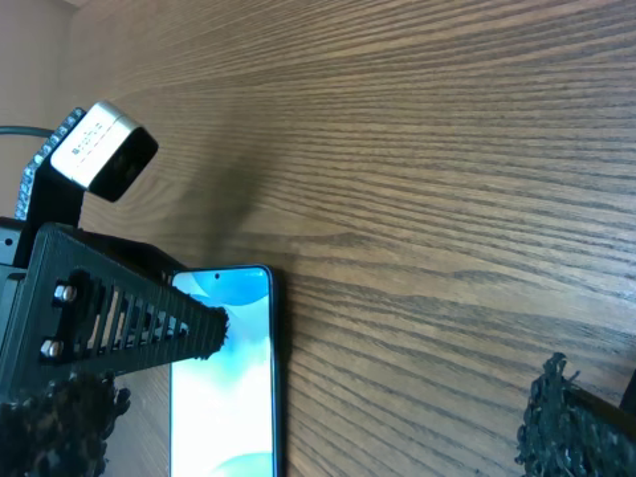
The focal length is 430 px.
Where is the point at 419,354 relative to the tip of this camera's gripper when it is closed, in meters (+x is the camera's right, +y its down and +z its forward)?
(0.042, 0.015, 0.088)

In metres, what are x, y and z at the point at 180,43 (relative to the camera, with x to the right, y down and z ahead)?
(-0.130, -0.186, 0.408)

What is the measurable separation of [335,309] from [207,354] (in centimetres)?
6.8

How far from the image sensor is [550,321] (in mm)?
147

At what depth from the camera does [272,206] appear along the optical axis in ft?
0.889

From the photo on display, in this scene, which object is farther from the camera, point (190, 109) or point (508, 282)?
point (190, 109)

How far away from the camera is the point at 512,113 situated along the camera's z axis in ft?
0.540

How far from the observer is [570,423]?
0.078 meters

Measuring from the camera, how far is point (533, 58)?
161 mm

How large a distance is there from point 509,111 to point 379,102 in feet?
0.226

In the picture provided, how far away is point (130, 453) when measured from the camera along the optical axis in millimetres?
384

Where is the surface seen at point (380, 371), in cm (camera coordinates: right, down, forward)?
(2.9, 6.1, 19.6)

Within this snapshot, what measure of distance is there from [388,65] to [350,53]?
3.1 cm

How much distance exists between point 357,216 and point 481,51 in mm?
92

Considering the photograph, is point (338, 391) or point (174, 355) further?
point (338, 391)

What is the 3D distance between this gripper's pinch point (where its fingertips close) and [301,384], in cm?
14.6

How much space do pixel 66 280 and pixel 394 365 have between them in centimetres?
14.1

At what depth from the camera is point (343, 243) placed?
8.73 inches

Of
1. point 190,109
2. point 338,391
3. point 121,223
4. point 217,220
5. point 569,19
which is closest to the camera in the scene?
point 569,19

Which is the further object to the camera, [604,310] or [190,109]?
[190,109]

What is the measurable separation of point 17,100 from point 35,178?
2.569 feet

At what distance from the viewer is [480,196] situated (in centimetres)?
17.0

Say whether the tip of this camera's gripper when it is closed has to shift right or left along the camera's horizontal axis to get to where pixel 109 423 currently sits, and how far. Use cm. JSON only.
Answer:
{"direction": "left", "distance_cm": 4.7}

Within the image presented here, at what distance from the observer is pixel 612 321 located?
0.133 metres

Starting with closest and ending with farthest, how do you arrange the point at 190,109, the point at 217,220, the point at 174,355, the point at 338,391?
1. the point at 174,355
2. the point at 338,391
3. the point at 217,220
4. the point at 190,109

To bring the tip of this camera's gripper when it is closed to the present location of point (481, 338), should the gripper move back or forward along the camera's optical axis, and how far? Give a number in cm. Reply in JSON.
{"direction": "forward", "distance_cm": 6.9}

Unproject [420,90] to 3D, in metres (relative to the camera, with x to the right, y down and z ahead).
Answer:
(0.048, -0.068, 0.198)
